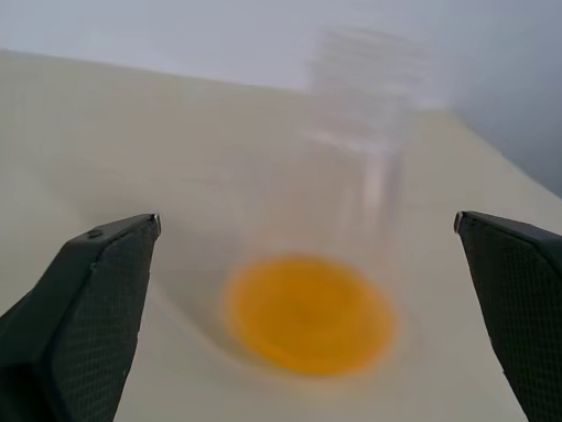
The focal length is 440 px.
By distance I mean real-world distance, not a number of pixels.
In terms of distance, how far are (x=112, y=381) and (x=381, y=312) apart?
0.214 m

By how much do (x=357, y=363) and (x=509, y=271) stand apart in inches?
6.69

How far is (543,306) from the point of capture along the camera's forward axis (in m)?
0.070

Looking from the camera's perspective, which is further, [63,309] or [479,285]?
[479,285]

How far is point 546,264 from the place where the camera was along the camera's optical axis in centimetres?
6.9

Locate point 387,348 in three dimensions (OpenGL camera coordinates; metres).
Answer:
(0.060, -0.077, -0.243)

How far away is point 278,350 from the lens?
0.235 metres

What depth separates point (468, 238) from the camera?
0.096 m

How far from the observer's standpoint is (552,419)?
67 mm

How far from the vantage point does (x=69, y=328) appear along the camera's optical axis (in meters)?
0.061

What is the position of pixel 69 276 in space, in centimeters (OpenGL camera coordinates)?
(-3.2, -1.0, -6.6)

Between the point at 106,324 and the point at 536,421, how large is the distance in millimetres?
73

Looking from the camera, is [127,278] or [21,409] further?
[127,278]

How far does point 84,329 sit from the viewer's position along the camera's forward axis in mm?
65

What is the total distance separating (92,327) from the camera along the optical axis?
6.7 centimetres

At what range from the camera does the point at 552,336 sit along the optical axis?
0.222 feet

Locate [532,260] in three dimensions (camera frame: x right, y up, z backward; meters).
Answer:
(0.042, -0.008, -0.072)

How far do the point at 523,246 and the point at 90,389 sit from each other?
75 millimetres

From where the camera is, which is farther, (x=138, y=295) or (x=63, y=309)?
(x=138, y=295)

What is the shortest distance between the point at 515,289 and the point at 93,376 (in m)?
0.073
